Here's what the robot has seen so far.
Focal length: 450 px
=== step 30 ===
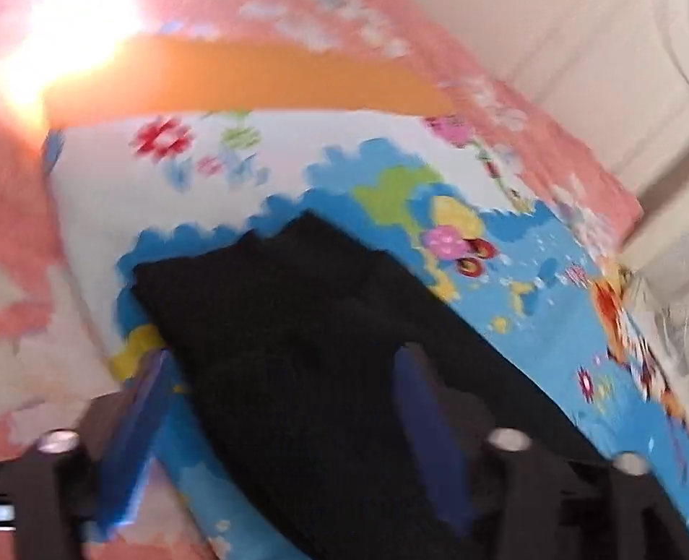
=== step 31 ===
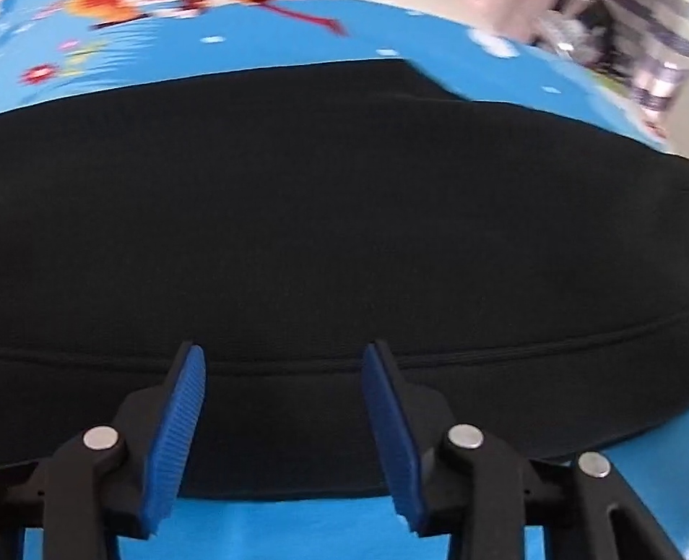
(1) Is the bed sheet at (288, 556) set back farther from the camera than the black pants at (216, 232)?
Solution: No
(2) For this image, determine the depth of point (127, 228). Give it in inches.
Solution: 7.3
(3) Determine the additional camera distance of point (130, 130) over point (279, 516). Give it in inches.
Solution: 2.9
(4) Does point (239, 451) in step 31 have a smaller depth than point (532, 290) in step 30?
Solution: Yes
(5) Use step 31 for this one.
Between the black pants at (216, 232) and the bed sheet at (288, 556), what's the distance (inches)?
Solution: 5.6
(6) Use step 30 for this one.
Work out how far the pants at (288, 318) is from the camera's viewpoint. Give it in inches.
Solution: 9.0
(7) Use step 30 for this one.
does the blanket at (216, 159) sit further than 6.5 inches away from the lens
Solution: Yes
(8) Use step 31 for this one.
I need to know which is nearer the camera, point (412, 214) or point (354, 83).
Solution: point (412, 214)
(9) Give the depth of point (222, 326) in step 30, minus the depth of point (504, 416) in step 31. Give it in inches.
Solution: 1.7
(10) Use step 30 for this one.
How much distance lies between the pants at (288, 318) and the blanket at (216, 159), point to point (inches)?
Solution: 5.7
